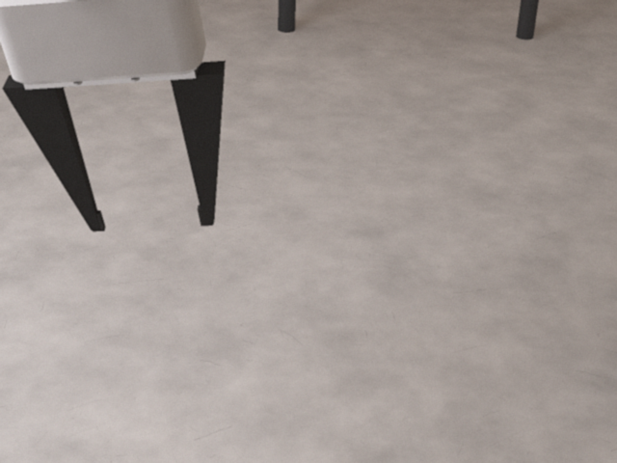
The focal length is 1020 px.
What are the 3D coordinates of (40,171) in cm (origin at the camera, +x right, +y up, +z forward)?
(-30.9, 7.0, 118.3)

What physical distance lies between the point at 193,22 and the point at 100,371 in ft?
1.298

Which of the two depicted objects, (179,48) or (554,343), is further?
(554,343)

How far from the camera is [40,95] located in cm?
60.8

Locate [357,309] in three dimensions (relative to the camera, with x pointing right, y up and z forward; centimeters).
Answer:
(4.6, -7.3, 95.8)

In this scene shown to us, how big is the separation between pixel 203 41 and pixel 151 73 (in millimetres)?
37

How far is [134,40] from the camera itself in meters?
0.567

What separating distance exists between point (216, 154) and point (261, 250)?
416mm

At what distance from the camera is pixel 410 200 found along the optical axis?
1.148 meters

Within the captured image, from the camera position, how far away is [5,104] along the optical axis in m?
1.345

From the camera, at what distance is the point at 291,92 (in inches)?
55.49

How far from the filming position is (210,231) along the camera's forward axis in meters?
1.076

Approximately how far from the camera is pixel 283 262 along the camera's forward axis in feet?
3.363

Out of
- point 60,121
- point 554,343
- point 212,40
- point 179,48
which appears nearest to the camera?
point 179,48

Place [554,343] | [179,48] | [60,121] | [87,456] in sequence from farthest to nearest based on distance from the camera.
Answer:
1. [554,343]
2. [87,456]
3. [60,121]
4. [179,48]

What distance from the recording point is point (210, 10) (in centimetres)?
170.6

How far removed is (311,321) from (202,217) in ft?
0.961

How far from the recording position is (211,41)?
1.573 metres

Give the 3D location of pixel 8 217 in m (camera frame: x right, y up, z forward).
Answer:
(-0.319, 0.015, 1.088)

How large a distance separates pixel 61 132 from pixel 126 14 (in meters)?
0.104

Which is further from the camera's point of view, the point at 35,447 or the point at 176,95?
the point at 35,447

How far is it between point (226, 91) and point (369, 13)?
0.412m
